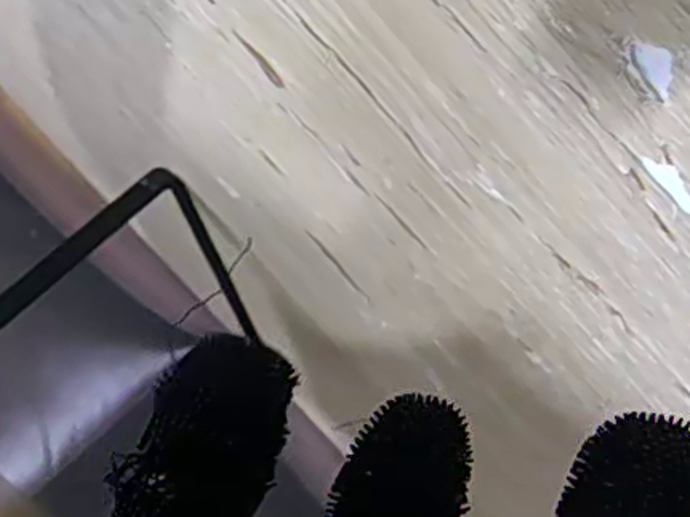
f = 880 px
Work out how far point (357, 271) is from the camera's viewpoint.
around 0.304 meters
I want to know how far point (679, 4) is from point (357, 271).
around 0.179 meters
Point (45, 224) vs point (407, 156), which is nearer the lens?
point (407, 156)
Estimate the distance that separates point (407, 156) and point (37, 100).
around 0.327 meters
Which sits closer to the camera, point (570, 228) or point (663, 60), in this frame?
point (663, 60)
